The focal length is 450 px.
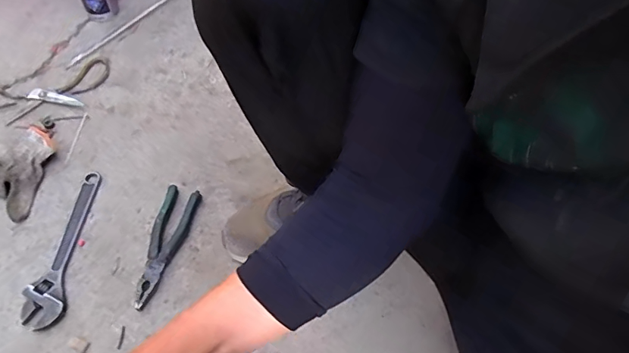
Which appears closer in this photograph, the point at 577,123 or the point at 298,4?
the point at 577,123

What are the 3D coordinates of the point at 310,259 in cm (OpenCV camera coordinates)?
(-0.3, 6.6, 35.8)

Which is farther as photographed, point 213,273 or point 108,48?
point 108,48

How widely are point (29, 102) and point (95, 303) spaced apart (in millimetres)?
396

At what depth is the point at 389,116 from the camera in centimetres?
32.0

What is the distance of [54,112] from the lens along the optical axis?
30.76 inches

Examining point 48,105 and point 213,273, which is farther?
point 48,105

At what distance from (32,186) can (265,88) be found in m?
0.53

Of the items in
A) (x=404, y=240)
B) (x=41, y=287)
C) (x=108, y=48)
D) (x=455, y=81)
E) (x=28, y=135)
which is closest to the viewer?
(x=455, y=81)

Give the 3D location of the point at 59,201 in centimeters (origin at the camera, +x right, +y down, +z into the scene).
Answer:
(-39.2, 3.9, 69.5)

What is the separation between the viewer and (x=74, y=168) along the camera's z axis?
0.73 metres

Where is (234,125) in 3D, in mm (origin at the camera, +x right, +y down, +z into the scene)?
(-141, -90, 794)

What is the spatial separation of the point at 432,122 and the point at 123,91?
2.235 feet

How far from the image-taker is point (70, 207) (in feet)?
2.28

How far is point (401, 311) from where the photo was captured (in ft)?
2.07

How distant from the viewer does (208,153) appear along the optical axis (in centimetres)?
76.5

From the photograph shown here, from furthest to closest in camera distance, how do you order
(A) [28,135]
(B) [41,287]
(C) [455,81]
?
(A) [28,135] > (B) [41,287] > (C) [455,81]

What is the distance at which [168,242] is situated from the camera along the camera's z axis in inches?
25.89

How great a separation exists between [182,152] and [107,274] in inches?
9.02

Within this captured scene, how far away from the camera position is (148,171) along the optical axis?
73.6 centimetres

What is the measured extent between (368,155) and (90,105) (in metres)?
0.65

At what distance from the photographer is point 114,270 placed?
0.64m

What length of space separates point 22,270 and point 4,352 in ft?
0.36
